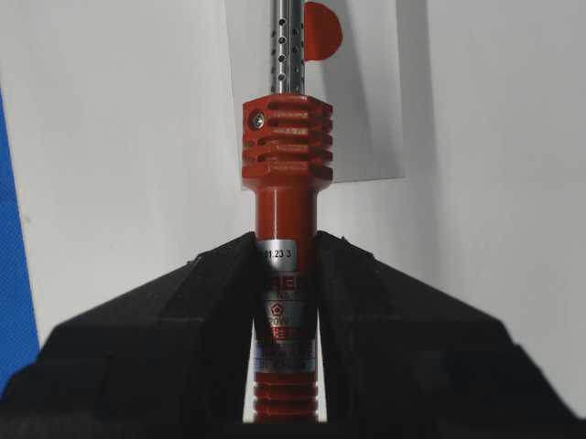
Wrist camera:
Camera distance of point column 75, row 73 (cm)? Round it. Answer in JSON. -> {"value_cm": 21}
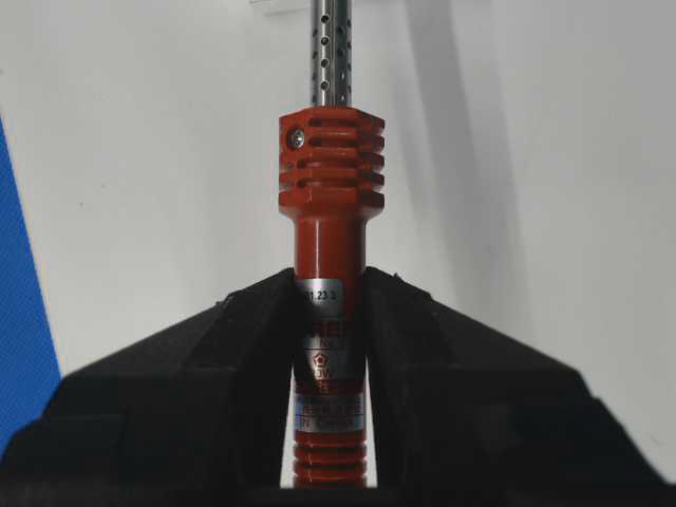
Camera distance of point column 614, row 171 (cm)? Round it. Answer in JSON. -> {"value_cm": 21}
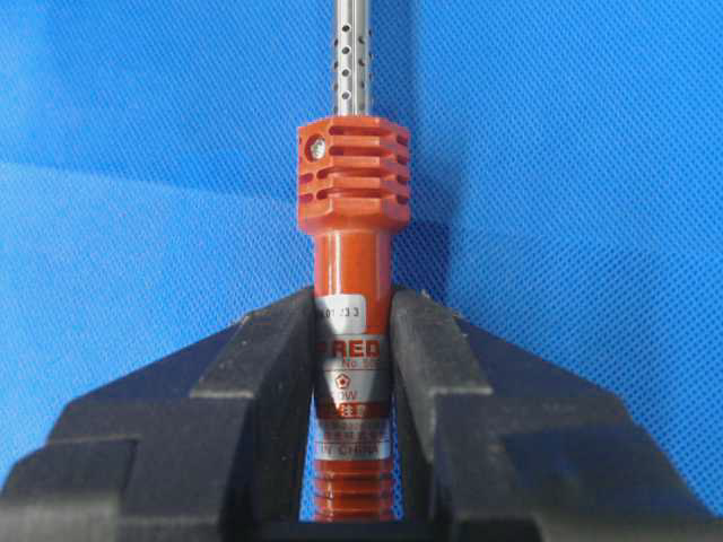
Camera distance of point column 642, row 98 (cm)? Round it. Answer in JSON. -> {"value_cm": 16}
